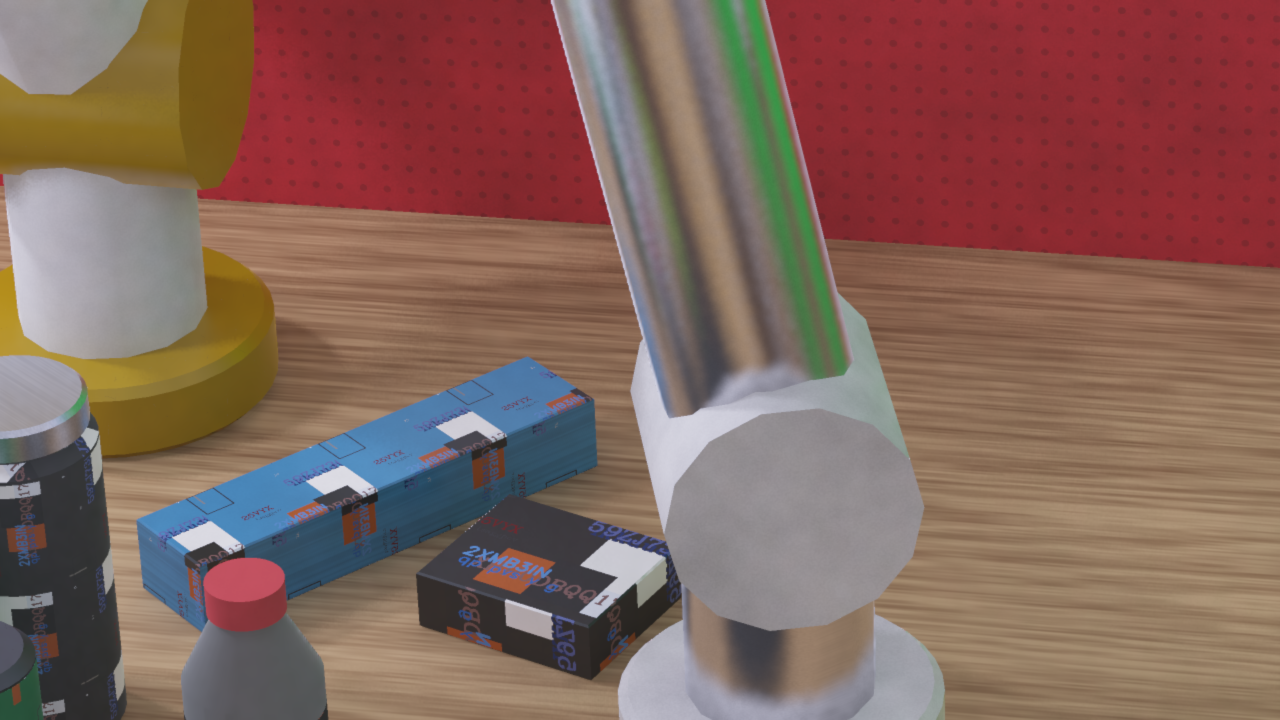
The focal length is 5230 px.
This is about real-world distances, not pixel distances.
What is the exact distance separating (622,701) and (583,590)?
91 mm

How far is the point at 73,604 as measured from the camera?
2.04m

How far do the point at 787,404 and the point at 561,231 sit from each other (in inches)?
20.58

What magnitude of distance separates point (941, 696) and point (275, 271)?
19.71 inches

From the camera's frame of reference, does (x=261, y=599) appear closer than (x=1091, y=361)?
Yes

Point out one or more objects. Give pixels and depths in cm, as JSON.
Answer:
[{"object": "bottle", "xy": [251, 651], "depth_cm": 192.6}]

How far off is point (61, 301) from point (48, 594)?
0.861ft

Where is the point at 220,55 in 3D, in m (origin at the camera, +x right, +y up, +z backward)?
(-0.179, 0.130, -2.237)

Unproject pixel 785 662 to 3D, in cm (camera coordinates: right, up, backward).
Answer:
(5.5, -11.5, -199.1)

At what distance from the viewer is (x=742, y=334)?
6.286ft

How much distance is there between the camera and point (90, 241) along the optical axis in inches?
88.40

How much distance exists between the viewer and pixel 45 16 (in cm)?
214.5

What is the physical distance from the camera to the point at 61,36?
85.01 inches

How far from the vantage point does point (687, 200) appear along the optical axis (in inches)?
74.25

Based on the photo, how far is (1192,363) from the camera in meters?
2.31

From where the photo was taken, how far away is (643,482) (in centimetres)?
223.7

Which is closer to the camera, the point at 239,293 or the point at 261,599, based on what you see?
the point at 261,599
